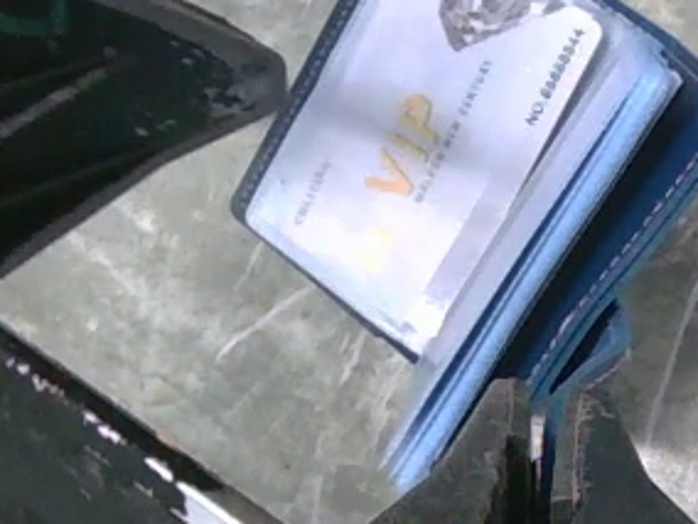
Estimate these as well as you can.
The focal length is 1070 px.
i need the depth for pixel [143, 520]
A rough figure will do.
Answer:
0.33 m
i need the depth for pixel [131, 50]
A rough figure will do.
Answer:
0.20 m
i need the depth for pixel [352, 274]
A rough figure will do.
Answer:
0.28 m
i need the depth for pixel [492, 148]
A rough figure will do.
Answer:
0.25 m
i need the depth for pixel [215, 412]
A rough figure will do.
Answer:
0.32 m
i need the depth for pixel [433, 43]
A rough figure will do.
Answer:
0.26 m
